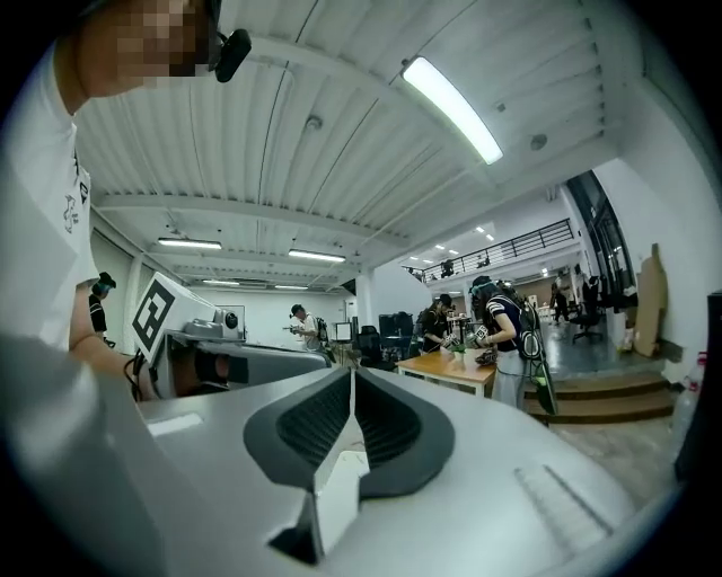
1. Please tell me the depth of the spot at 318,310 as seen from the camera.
approx. 577.1cm
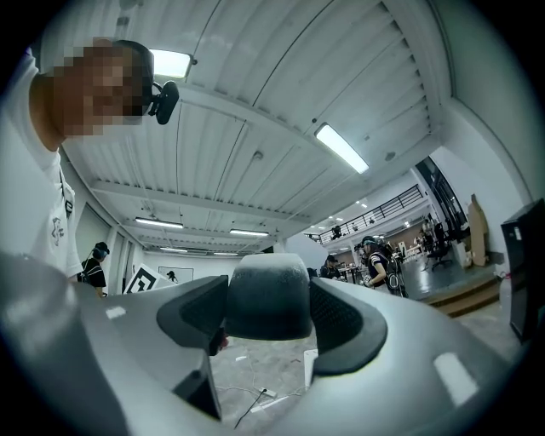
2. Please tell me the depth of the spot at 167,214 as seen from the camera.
approx. 293.6cm
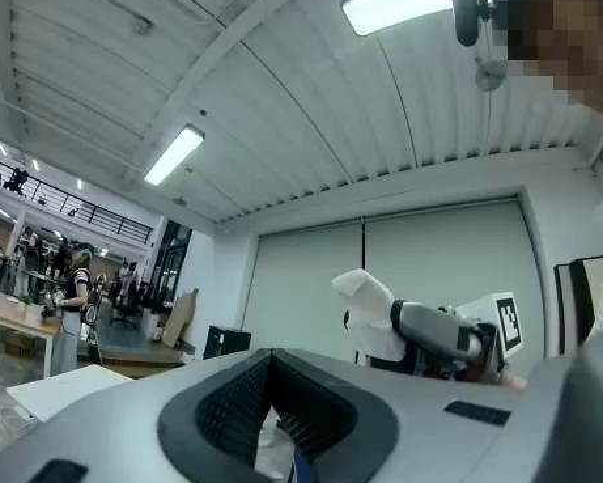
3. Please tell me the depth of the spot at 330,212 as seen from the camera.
approx. 258.5cm
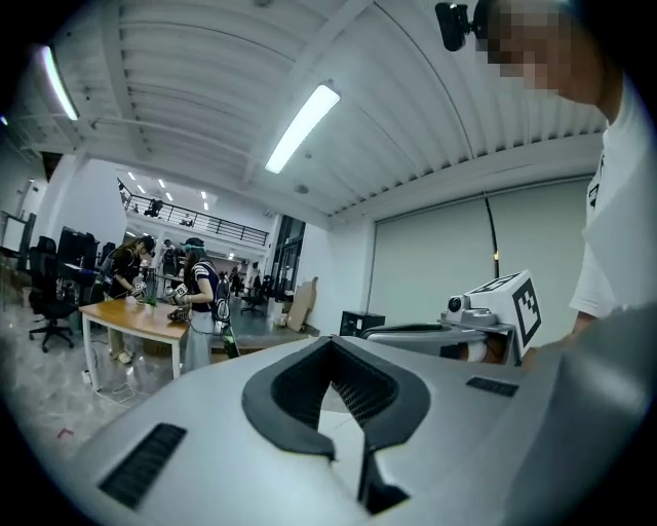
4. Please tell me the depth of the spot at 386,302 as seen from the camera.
approx. 233.9cm
